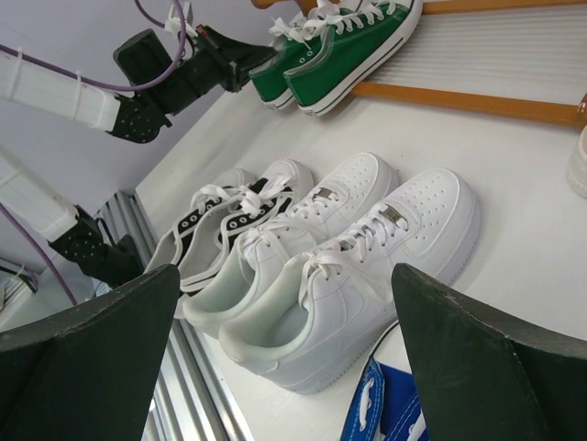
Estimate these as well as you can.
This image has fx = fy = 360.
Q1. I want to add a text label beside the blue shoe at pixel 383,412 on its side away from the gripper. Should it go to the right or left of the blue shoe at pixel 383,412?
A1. right

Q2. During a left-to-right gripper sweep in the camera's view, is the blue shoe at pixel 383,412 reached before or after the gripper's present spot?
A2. after

